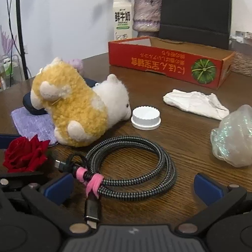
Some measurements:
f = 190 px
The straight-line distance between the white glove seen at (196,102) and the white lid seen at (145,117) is 107 mm.
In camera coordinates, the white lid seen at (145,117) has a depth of 241 mm.
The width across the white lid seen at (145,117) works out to 41 mm.
